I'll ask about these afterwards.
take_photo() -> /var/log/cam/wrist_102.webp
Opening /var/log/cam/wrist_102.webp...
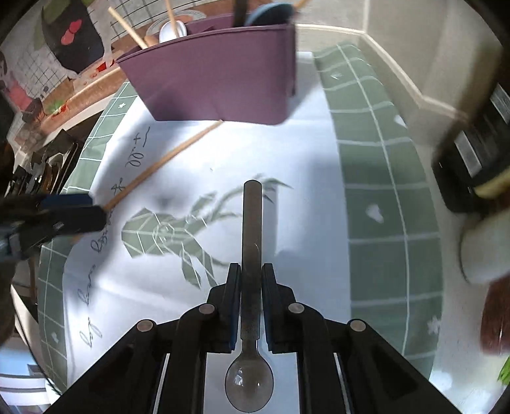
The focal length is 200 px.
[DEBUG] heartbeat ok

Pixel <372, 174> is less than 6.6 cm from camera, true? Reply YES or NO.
NO
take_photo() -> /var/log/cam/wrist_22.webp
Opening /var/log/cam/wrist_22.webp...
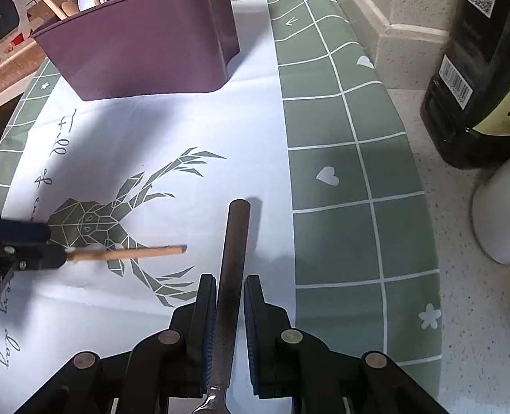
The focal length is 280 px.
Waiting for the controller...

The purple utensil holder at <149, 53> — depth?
18.9 cm
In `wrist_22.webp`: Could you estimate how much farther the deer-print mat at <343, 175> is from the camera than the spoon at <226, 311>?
4.1 cm
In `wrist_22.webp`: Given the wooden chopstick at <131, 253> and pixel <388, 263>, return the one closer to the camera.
pixel <388, 263>
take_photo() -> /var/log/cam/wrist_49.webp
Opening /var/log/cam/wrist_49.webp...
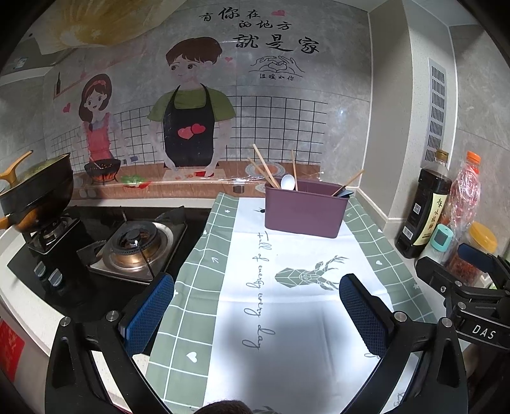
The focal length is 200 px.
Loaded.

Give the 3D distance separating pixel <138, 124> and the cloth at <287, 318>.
65.5 cm
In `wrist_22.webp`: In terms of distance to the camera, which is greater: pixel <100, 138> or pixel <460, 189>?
pixel <100, 138>
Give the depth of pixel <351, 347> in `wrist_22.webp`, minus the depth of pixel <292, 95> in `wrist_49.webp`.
-33.5 cm
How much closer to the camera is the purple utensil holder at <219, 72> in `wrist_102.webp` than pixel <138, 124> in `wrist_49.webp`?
34.7 cm
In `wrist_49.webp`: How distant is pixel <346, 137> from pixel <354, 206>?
21.1 cm
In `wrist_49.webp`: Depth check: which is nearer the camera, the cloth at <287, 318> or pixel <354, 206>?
the cloth at <287, 318>
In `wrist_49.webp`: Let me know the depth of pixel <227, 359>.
20.3 cm
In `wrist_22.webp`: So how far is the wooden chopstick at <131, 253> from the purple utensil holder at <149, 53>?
15.8 cm
